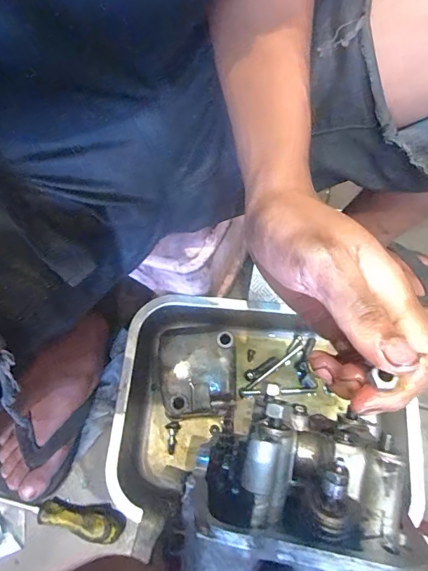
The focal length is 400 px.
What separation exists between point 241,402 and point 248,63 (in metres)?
0.420

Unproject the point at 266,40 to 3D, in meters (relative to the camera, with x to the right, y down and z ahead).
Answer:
(0.035, -0.161, 0.266)

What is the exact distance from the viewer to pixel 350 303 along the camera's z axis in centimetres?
18.5

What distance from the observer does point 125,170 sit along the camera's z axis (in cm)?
33.5

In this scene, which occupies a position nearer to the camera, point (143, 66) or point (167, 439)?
point (143, 66)

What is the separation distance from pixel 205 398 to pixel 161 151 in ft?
1.015

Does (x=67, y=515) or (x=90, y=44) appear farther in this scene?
(x=67, y=515)

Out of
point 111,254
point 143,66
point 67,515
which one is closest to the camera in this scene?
point 143,66

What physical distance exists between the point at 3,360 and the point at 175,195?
205 mm

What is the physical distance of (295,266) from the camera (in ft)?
0.632

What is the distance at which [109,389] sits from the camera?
21.77 inches

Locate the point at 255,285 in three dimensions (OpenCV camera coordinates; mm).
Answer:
(63, 1, 614)

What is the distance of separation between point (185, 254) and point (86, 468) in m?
0.324

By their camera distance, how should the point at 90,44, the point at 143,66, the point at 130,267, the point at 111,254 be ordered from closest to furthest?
the point at 90,44, the point at 143,66, the point at 111,254, the point at 130,267

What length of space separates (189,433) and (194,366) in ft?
0.342

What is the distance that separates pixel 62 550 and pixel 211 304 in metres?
0.369

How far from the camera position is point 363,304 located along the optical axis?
0.606 ft

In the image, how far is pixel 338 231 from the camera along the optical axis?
195mm

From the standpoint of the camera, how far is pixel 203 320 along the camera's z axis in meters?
0.574

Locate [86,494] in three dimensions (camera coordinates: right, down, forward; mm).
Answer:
(-169, 278, 537)

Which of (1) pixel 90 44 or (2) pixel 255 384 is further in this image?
(2) pixel 255 384

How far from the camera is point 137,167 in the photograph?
1.110 feet

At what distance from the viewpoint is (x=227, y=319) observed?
0.581 m
